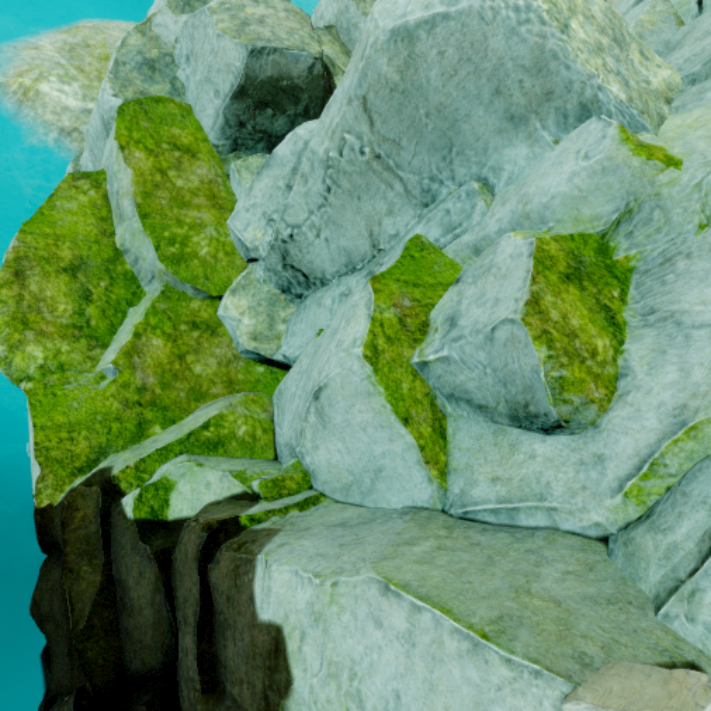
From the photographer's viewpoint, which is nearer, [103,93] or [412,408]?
[412,408]

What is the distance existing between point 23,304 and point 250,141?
4.32 m

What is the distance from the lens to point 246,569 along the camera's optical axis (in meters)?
3.27

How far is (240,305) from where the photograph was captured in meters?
6.85

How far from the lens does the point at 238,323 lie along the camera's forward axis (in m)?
6.77

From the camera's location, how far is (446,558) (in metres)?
2.62

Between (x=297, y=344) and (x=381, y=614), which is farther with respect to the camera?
(x=297, y=344)

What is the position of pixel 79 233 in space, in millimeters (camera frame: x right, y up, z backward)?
(-3972, 1727, -6984)

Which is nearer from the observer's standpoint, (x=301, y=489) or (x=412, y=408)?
(x=412, y=408)

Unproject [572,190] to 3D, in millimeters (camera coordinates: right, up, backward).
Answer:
(1838, 1375, -3753)

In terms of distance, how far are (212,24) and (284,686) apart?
844 centimetres

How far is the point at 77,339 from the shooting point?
6361 millimetres

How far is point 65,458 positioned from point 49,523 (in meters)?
0.75

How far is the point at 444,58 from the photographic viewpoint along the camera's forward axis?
166 inches

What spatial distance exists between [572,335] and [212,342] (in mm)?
5193

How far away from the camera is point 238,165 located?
7.92 metres

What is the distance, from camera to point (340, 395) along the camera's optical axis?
3.84m

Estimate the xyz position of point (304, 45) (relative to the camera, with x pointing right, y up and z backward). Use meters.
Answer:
(-0.75, 4.72, -7.32)

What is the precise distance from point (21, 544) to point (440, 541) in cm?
776

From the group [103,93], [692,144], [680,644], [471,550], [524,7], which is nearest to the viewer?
[680,644]

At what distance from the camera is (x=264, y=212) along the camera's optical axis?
6837 millimetres

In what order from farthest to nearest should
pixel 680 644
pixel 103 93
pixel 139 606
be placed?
pixel 103 93 > pixel 139 606 > pixel 680 644

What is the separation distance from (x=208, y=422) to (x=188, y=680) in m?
2.82
